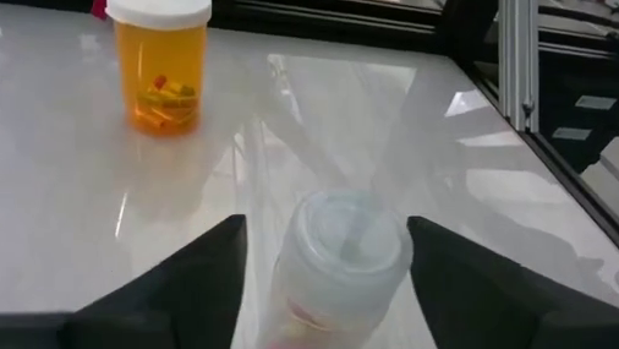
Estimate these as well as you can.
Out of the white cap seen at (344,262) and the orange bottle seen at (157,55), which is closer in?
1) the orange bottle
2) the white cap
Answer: 2
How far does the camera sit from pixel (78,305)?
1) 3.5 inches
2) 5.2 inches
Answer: 2
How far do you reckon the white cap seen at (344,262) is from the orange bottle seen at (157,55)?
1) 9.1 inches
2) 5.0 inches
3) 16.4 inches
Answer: 2
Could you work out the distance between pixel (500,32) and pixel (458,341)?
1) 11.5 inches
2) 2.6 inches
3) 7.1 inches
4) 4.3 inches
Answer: 1
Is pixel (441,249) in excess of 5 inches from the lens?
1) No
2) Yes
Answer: 1
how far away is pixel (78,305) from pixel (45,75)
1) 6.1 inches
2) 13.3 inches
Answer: 1
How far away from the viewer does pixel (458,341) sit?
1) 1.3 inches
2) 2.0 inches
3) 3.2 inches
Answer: 3
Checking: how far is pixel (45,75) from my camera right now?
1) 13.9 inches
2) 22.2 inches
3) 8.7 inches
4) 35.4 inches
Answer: 3
